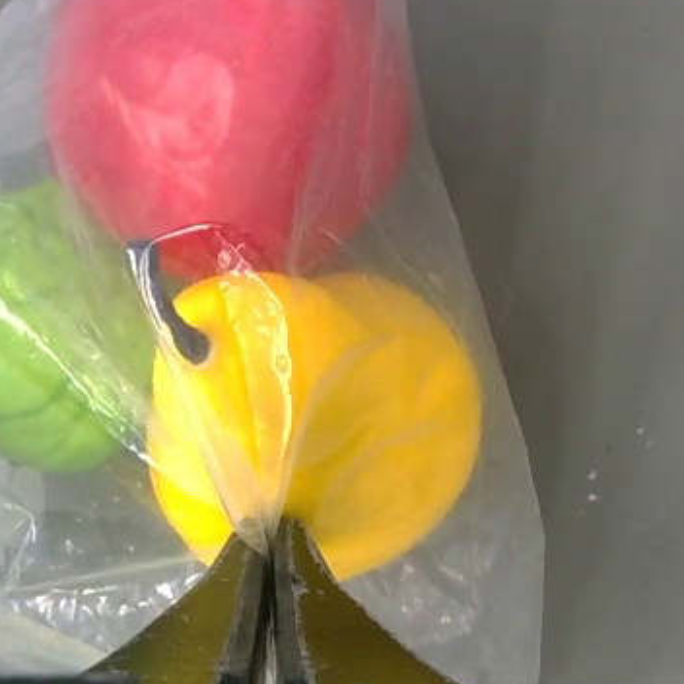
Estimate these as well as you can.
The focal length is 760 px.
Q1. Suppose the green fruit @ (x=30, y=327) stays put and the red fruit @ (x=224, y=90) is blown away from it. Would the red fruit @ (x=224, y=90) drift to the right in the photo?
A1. yes

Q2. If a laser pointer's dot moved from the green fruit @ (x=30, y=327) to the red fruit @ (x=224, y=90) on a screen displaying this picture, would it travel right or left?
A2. right

